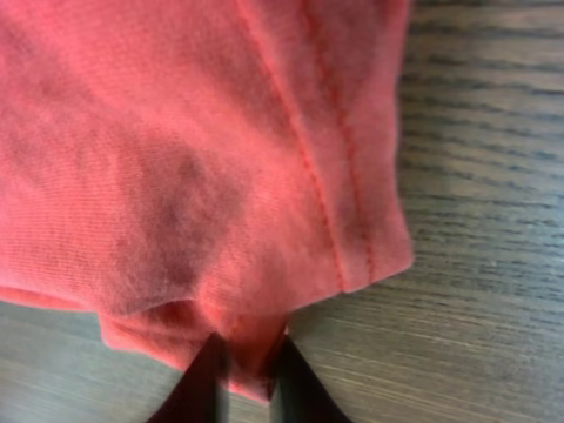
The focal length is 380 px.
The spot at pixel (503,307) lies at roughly 8.7 cm from the camera.
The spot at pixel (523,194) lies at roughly 7.1 cm from the camera.
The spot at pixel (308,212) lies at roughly 8.1 cm from the camera.
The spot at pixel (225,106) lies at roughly 6.9 cm from the camera.
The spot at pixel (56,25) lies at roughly 6.8 cm from the camera.
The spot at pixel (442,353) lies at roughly 10.2 cm from the camera.
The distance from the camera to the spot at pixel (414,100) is 6.7 cm.
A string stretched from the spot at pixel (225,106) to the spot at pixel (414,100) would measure 3.3 cm.
